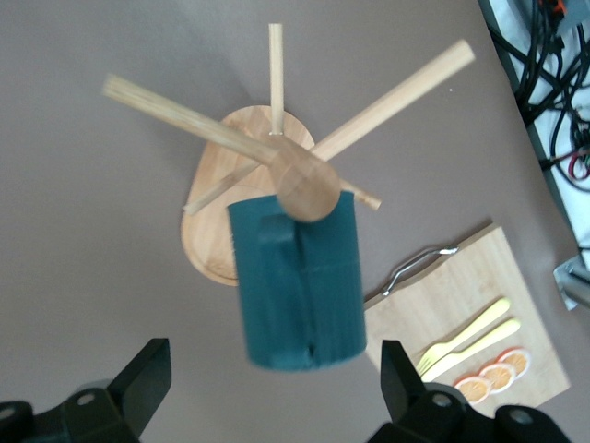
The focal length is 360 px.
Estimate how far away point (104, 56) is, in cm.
36.4
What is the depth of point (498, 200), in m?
0.469
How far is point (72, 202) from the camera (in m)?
0.401
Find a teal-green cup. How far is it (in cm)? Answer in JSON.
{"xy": [300, 290], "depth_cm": 17.1}
